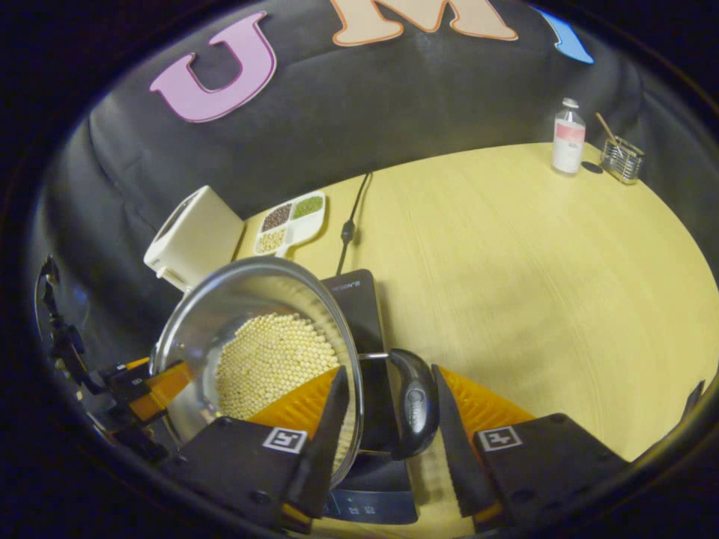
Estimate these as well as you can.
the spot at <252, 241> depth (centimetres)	49.2
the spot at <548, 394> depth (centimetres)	15.3
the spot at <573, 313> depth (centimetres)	19.1
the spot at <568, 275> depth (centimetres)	21.9
